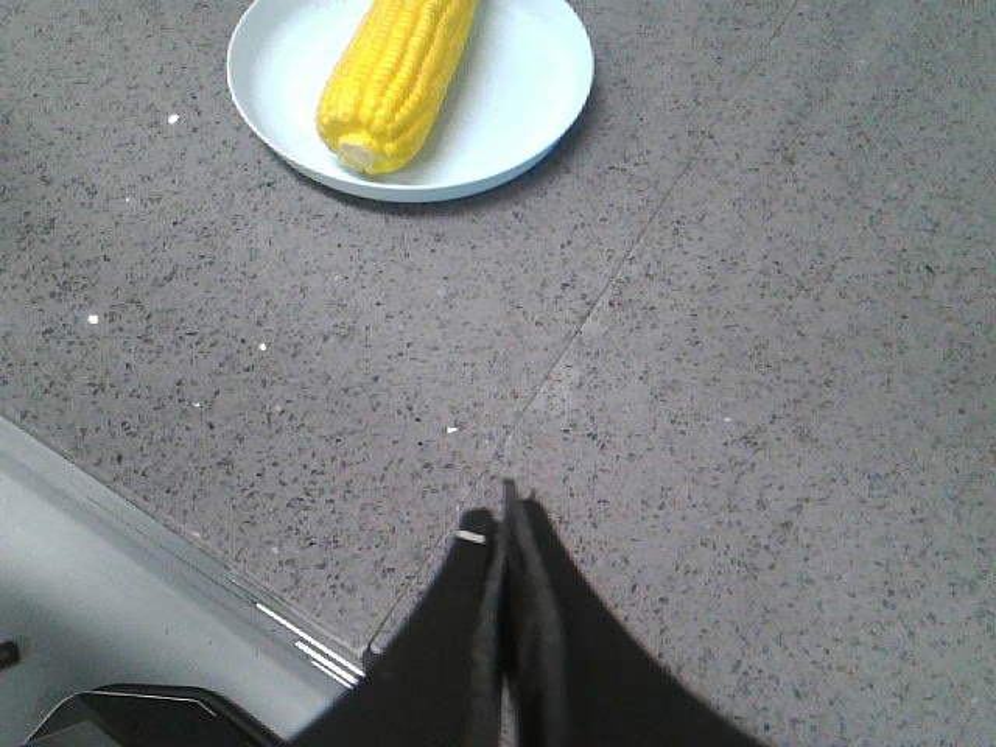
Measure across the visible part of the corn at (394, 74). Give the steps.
Actual span ≈ 4.9 cm
Endpoints: (345, 50), (444, 99)
Span in pixels = sqrt((444 - 345)^2 + (99 - 50)^2) = 110 px
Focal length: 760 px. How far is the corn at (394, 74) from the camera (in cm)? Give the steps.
Distance from the camera = focal length * actual span / span in pixels = 760 * 4.9 / 110 = 33.9 cm
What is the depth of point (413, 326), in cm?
33.0
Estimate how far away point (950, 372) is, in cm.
33.1
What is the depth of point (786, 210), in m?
0.37
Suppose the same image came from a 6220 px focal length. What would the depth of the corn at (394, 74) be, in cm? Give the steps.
Distance from the camera = focal length * actual span / span in pixels = 6220 * 4.9 / 110 = 277.1 cm
